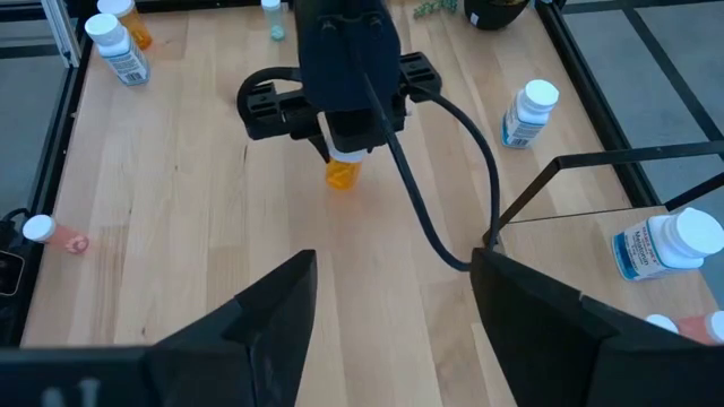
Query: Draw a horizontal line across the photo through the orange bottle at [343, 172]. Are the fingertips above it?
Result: No.
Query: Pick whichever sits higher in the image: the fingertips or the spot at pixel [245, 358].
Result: The fingertips.
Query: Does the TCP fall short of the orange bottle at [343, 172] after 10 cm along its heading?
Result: Yes.
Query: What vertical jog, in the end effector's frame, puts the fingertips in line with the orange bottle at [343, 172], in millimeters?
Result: Down: 59 mm.
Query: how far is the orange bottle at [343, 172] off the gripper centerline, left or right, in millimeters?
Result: Left: 31 mm.
